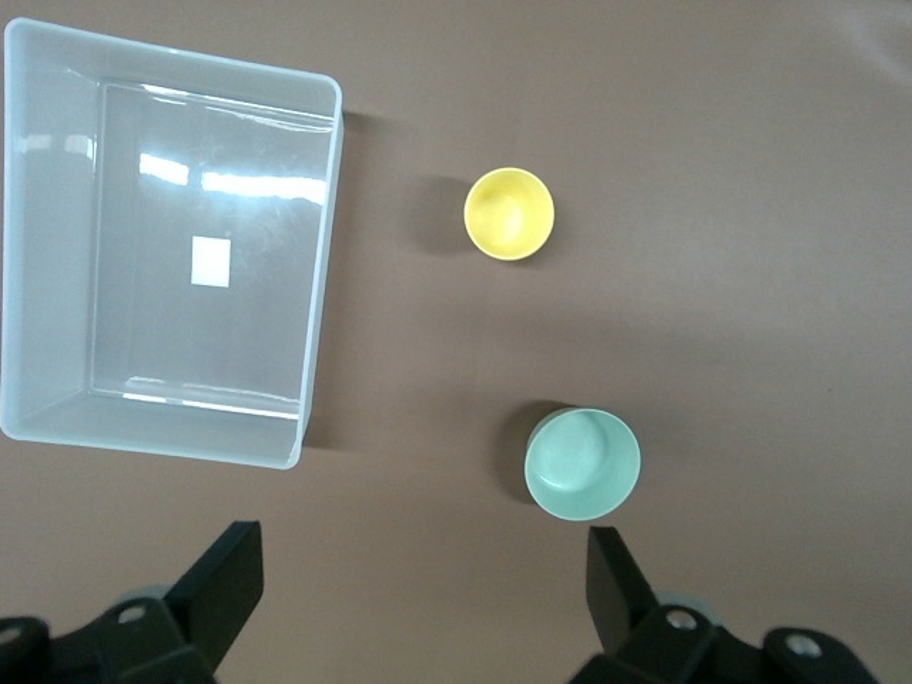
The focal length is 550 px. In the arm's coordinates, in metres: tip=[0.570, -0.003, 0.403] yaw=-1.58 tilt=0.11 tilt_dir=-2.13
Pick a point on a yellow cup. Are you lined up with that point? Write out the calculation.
Yellow cup: pixel (508, 203)
Going straight down, the gripper lands at: (414, 353)
Gap right in the image: about 0.095 m
Gap up in the image: about 0.147 m
Image right, in the arm's axes = (cos(yaw), sin(yaw)) = (cos(-1.58), sin(-1.58)) = (-0.009, -1.000)
Image up, in the arm's axes = (-sin(yaw), cos(yaw)) = (1.000, -0.009)
Move = gap right * image right + gap up * image up = 0.095 * (-0.009, -1.000) + 0.147 * (1.000, -0.009) = (0.146, -0.096) m
Goal = tip + move = (0.570, -0.003) + (0.146, -0.096) = (0.716, -0.099) m
Length of the move = sqrt(0.146^2 + (-0.096)^2) = 0.175 m
Lined up (within 0.02 m)? 0.175 >= 0.02, so no
